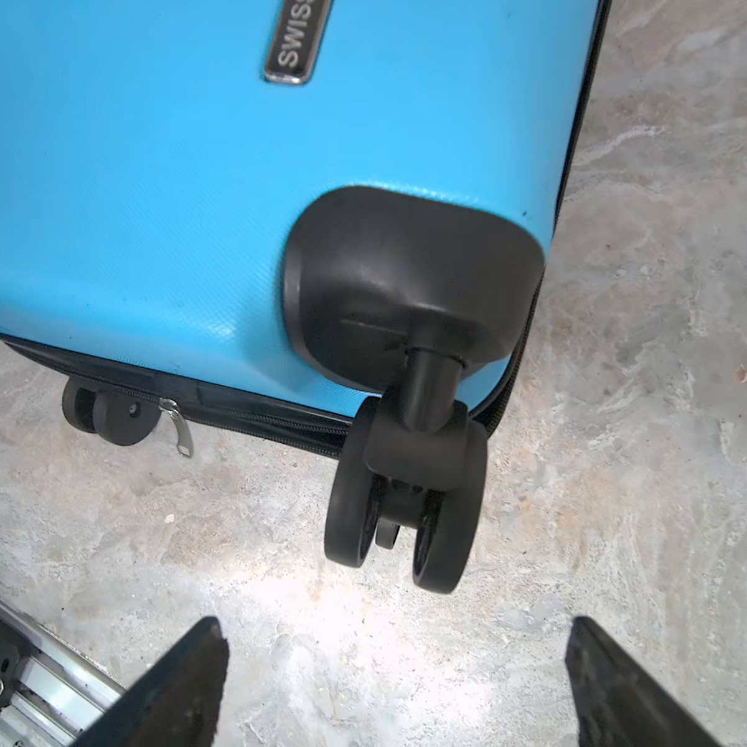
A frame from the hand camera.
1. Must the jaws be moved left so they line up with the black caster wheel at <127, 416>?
yes
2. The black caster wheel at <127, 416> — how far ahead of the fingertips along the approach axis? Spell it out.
twenty-four centimetres
